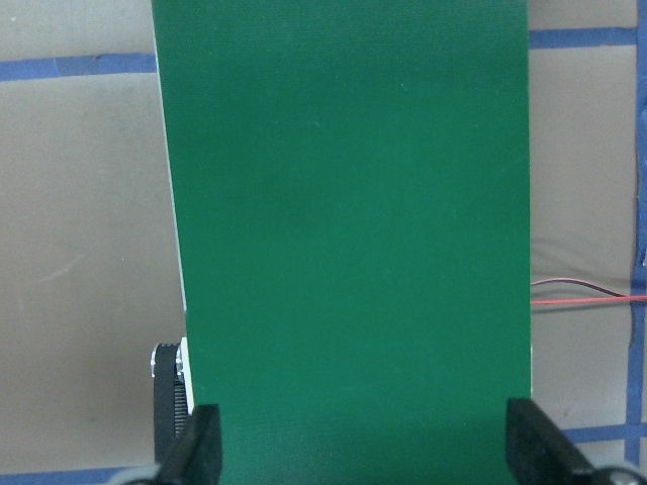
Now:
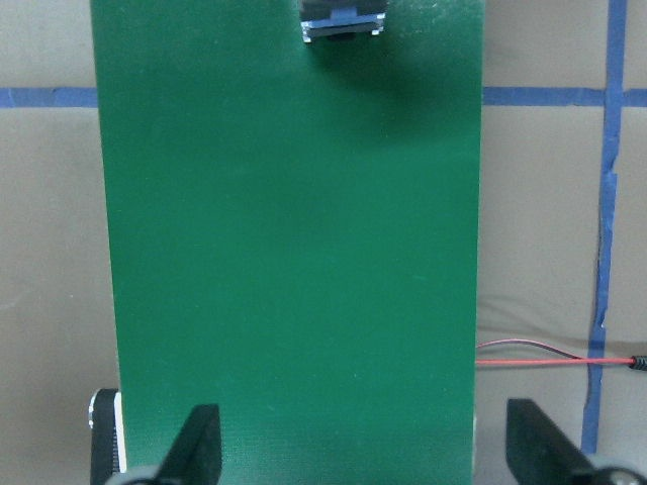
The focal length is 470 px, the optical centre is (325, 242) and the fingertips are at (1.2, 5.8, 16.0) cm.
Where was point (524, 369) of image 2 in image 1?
[570, 310]
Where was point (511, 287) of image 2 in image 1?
[551, 231]
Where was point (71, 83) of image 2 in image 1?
[114, 50]
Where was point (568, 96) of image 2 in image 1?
[600, 36]
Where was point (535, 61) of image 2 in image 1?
[567, 3]
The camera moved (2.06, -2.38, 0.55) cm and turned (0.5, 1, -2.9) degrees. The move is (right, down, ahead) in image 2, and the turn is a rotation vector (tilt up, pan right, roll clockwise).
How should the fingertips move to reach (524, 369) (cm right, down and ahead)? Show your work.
Match in image 1: (570, 310)
Lens distortion: small
Corrected for the turn = (570, 310) rotated by (-0.5, -1, 2.9) degrees = (556, 326)
Disparity in y = 326 - 369 = -43 px
Pixels from centre = 326 - 242 = 84 px
Depth = (focal length * move down - pixels from centre * move ahead) / disparity = (470 * (-2.38) - 84 * 0.55) / (-43) = (-1118.6 - 46.2) / (-43) = -1164.8 / (-43) = 27.1 cm
Right of the camera = (x - centre x) * depth / focal length = (524 - 325) * 27.1 / 470 = 11.5 cm
Down from the camera = (y - centre y) * depth / focal length = (369 - 242) * 27.1 / 470 = 7.3 cm
From the fingertips = (right, down, depth) - fingertips = (11.5, 7.3, 27.1) - (1.2, 5.8, 16.0) = (10.3, 1.5, 11.1) cm
Between the fingers? no
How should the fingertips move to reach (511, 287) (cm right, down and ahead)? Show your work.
Match in image 1: (551, 231)
Lens distortion: small
Corrected for the turn = (551, 231) rotated by (-0.5, -1, 2.9) degrees = (541, 246)
Disparity in y = 246 - 287 = -41 px
Pixels from centre = 246 - 242 = 4 px
Depth = (focal length * move down - pixels from centre * move ahead) / disparity = (470 * (-2.38) - 4 * 0.55) / (-41) = (-1118.6 - 2.2) / (-41) = -1120.8 / (-41) = 27.3 cm
Right of the camera = (x - centre x) * depth / focal length = (511 - 325) * 27.3 / 470 = 10.8 cm
Down from the camera = (y - centre y) * depth / focal length = (287 - 242) * 27.3 / 470 = 2.6 cm
From the fingertips = (right, down, depth) - fingertips = (10.8, 2.6, 27.3) - (1.2, 5.8, 16.0) = (9.6, -3.2, 11.3) cm
Between the fingers? no
